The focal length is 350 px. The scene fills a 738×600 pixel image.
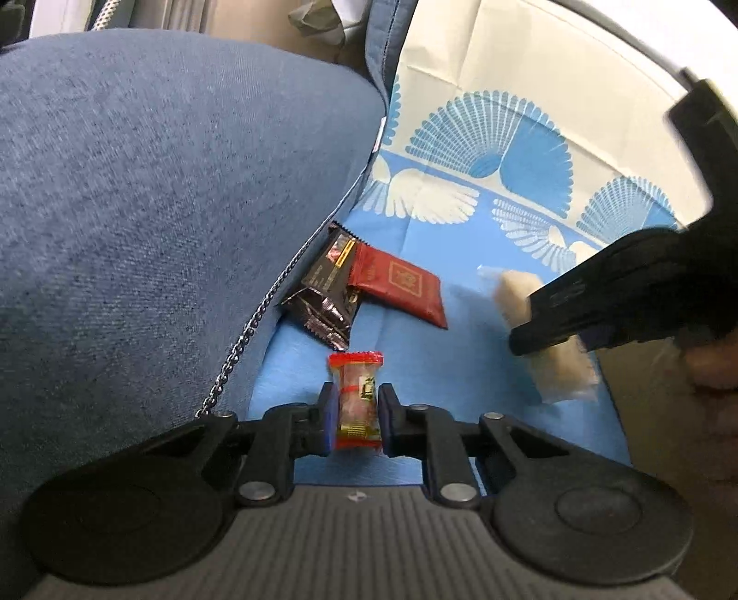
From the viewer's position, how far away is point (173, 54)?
84mm

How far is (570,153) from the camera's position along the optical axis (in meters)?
0.433

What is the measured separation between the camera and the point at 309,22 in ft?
1.465

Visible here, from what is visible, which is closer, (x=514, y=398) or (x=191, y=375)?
(x=191, y=375)

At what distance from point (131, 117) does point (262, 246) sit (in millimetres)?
88

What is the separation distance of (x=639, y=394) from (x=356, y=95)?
378 mm

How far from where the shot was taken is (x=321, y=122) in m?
0.186

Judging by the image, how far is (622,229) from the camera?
46.5 centimetres

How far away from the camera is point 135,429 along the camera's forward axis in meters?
0.074

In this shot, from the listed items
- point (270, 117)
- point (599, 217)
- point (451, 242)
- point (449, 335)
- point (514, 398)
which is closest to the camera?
point (270, 117)

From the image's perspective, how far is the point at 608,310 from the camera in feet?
0.450

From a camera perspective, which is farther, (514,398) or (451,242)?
(451,242)

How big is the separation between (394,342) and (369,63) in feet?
1.384

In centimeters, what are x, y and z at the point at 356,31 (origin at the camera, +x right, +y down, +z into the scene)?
(-0.6, -44.0, 41.5)

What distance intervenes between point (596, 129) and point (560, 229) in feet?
0.628

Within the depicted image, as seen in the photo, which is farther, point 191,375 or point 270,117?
point 270,117

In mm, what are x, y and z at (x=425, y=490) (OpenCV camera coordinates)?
(13, 38, 63)

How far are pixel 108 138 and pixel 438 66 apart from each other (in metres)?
0.506

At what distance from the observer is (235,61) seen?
4.62 inches

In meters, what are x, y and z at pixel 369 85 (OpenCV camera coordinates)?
(0.012, -0.305, 0.400)

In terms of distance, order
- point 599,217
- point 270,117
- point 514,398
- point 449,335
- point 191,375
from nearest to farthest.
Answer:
point 191,375, point 270,117, point 514,398, point 449,335, point 599,217

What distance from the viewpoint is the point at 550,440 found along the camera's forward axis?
0.252ft

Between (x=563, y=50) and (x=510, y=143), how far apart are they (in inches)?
8.33
